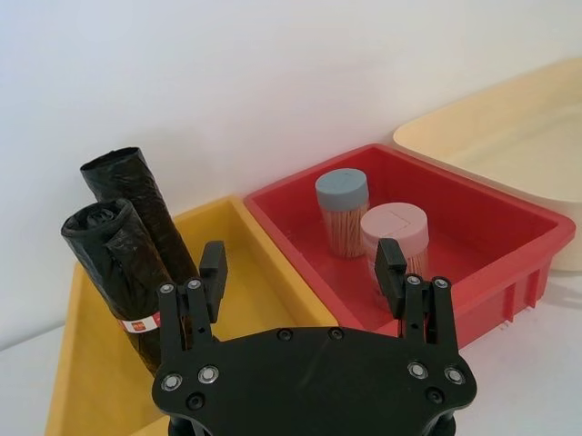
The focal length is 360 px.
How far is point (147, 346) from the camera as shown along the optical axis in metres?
0.240

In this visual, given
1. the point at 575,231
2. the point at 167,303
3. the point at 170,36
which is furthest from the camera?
the point at 170,36

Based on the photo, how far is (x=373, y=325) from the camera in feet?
0.987

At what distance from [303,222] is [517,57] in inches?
15.62

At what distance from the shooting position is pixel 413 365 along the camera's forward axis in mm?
108

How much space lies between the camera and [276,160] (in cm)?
41.3

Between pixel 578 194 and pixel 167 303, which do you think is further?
pixel 578 194

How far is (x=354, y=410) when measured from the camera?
0.096 meters

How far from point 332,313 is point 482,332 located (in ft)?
0.441

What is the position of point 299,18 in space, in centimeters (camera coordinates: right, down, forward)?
(1.0, -20.9, 37.0)

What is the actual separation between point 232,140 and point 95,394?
258 millimetres

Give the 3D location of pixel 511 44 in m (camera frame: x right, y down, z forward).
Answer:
(0.309, -0.244, 0.495)

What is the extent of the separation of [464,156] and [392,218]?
0.983ft

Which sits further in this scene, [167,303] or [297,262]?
[297,262]

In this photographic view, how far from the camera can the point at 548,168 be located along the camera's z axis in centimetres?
47.9

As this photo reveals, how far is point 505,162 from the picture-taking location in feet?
1.704

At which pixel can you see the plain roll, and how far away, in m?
[136,194], 0.291 m

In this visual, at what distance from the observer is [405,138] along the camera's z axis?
0.466 metres

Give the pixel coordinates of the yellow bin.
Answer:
(260,272)
